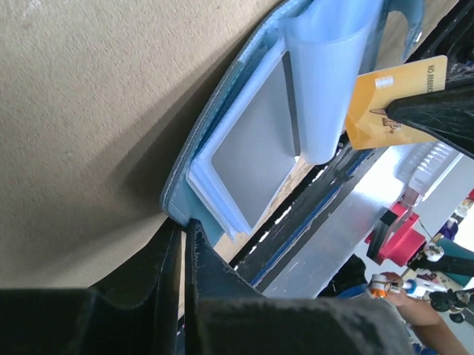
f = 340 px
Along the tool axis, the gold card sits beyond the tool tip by 3 inches.
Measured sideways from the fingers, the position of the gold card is 5 inches to the right.
